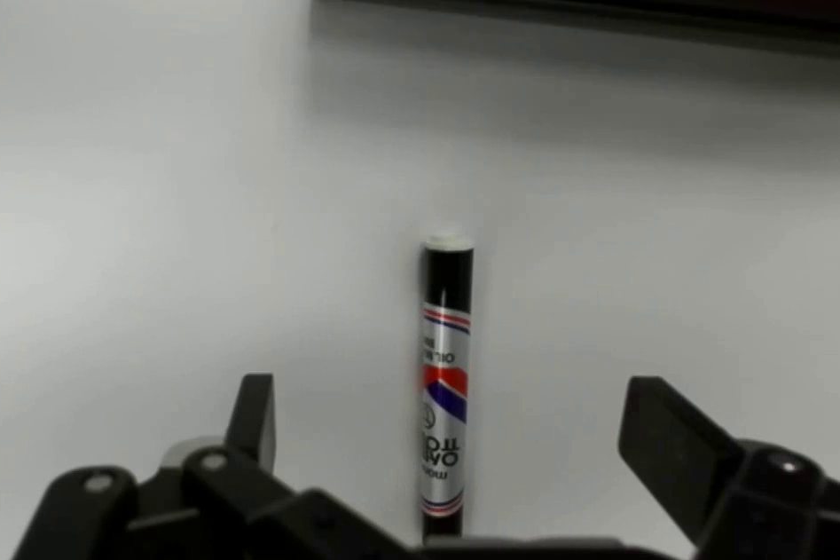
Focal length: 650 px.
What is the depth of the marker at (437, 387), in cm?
23.1
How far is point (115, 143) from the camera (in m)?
0.211
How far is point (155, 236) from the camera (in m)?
0.220
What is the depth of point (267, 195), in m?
0.218
